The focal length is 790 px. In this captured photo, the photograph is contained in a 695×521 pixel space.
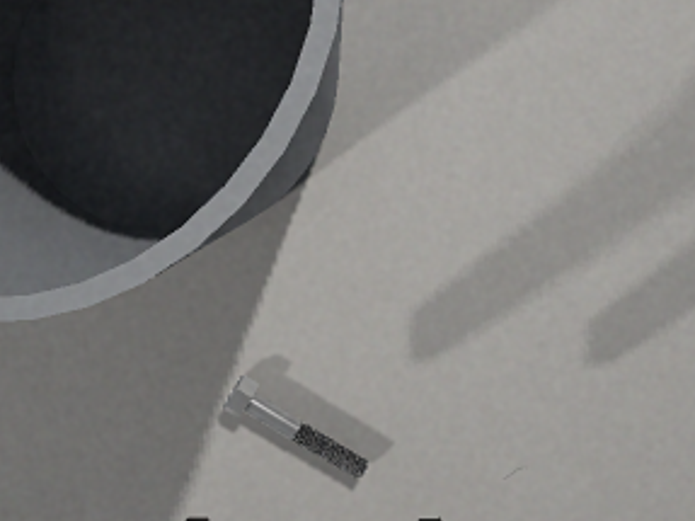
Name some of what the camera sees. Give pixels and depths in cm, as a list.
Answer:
- mug [32,71]: 18.8 cm
- bolt [291,427]: 19.6 cm

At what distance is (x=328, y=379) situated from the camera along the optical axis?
202 mm

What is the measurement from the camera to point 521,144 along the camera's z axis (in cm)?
19.6

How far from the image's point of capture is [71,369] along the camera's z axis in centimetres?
20.1

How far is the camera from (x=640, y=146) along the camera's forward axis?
197mm

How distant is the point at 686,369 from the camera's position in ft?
0.669

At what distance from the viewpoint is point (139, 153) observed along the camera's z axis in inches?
7.52

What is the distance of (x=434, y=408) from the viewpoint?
0.204m

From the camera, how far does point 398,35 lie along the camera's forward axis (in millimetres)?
193
